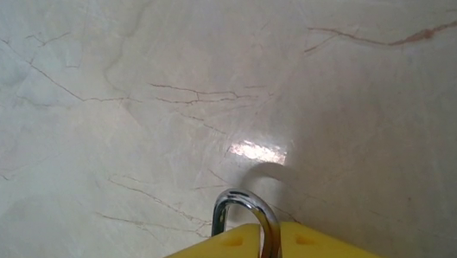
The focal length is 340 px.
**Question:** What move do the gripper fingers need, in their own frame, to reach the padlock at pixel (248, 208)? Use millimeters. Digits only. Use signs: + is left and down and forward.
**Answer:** 6, -8, 4

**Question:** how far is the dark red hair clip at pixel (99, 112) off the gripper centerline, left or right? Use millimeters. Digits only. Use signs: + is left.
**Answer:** no dark red hair clip visible

